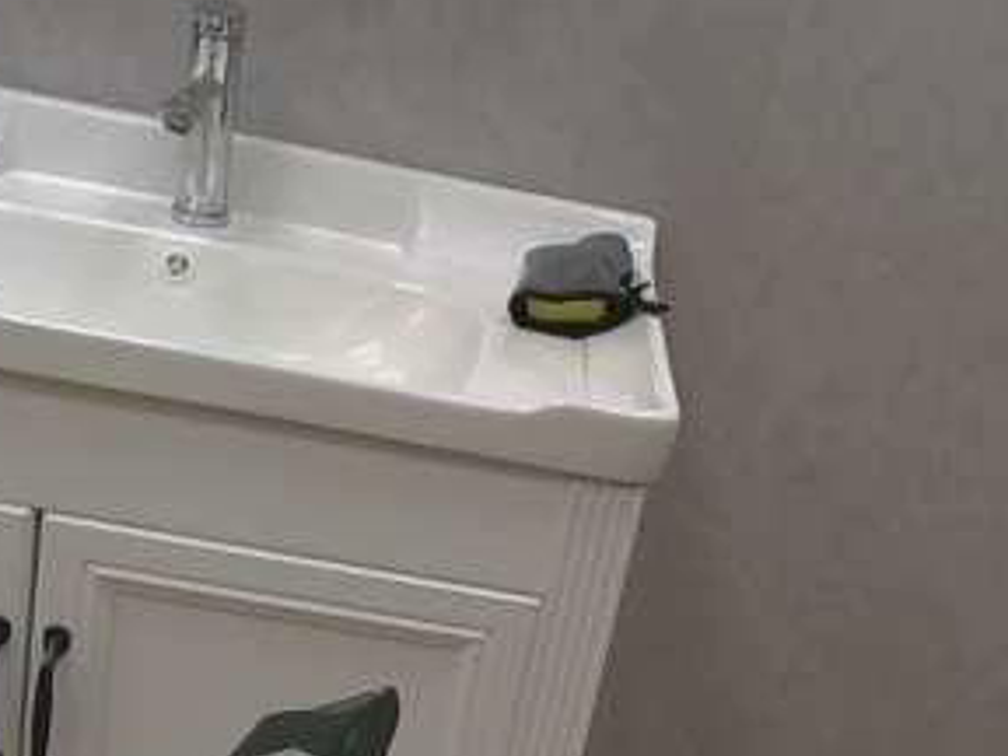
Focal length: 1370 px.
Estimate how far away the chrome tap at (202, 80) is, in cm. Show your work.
Actual span ≈ 19.2 cm
Edge pixels: (195, 225), (206, 2)
Span in the image = √((206 − 195)² + (225 − 2)²) = 223 px
Depth = focal length × actual span / span in the image = 1370 × 19.2 / 223 = 118.0 cm
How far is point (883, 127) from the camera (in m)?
1.274
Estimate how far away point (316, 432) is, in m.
0.855
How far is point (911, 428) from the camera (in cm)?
137.7
